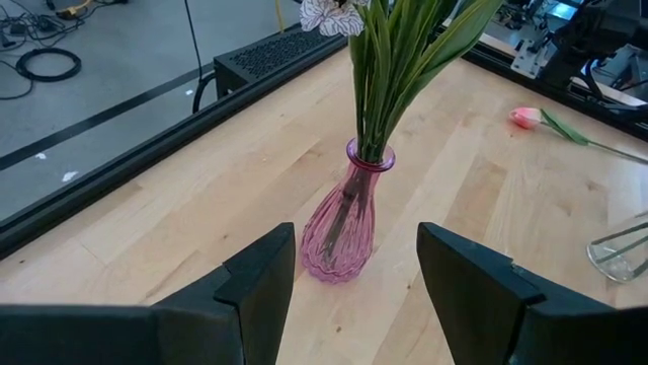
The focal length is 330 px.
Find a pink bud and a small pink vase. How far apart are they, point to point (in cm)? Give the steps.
Pink bud: pixel (524, 117), depth ≈ 56.1 cm
Small pink vase: pixel (338, 231), depth ≈ 28.4 cm
Difference in the image plane ≈ 36.7 cm
Depth difference = 56.1 - 28.4 = 27.7 cm
Straight-line distance = √(difference in the image plane² + depth difference²) = √(36.7² + 27.7²) = 46.0 cm
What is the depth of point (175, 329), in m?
0.04
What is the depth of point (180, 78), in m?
1.97
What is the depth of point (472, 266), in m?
0.07
